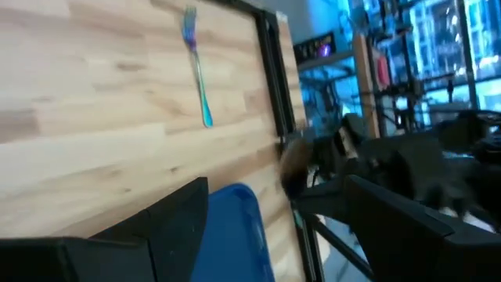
Determine whether the light blue handle at column 206, row 110 is within 80 cm of the end-effector fingertips.
A. Yes B. No
-> A. Yes
Where is the fork at column 190, row 12 left-right relative to the gripper fingers, and how far?
A. 12.4 cm left B. 12.4 cm right
-> A. 12.4 cm left
Depth reading at the fork at column 190, row 12?
A. 31.9 cm B. 45.5 cm
-> B. 45.5 cm
In the wrist cam view, is the fork at column 190, row 12 up or down from where the gripper points, and by how much?
A. 12.2 cm down B. 12.2 cm up
-> B. 12.2 cm up
